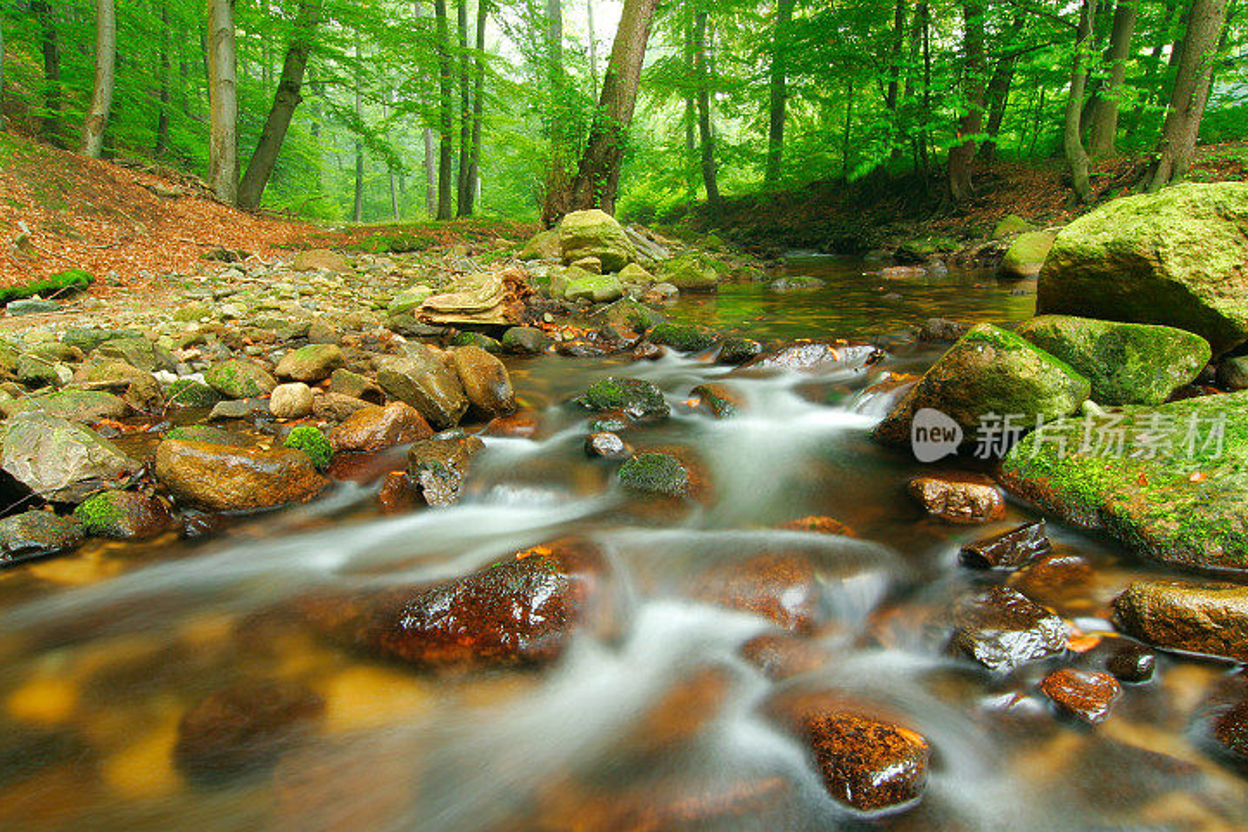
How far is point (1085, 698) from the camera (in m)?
2.281
